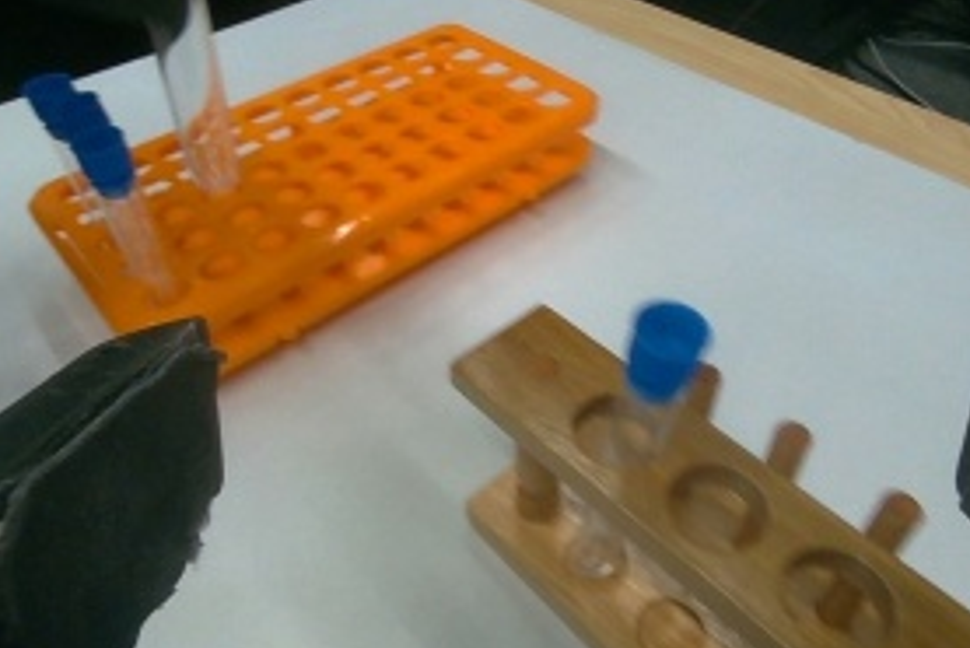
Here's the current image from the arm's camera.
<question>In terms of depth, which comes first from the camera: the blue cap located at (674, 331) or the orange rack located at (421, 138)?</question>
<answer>blue cap</answer>
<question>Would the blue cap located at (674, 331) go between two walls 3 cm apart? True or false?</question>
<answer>True.</answer>
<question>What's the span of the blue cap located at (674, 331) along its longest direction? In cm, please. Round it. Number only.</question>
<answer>2</answer>
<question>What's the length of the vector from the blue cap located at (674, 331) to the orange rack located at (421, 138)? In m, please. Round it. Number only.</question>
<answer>0.24</answer>
